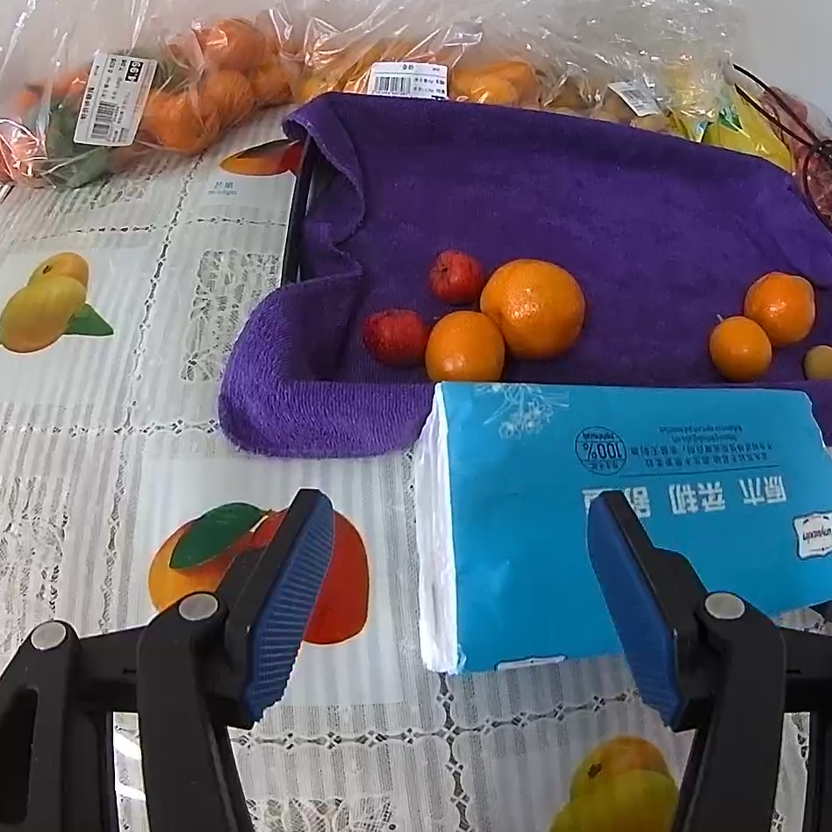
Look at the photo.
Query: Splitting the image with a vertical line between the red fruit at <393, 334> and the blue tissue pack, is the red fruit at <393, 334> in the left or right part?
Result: Left
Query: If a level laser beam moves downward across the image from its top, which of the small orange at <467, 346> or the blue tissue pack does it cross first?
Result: The small orange
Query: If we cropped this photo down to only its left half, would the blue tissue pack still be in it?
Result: No
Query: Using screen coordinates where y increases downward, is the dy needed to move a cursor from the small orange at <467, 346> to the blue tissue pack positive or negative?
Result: Positive
